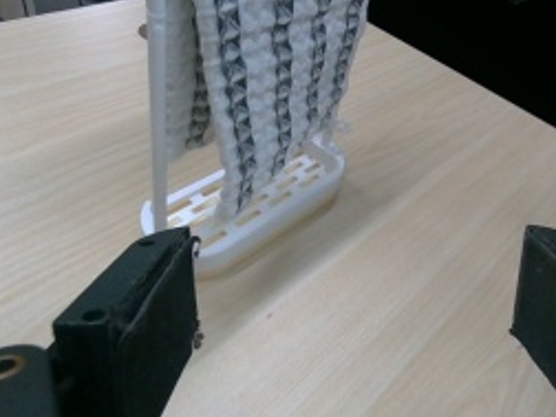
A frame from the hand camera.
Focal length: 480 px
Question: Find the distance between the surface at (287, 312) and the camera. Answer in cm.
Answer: ~29.7 cm

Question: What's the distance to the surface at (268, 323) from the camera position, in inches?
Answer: ~11.4 in

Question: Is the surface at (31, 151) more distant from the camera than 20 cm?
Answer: yes

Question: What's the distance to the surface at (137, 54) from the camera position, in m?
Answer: ~0.486 m

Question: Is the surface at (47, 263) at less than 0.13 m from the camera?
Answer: no

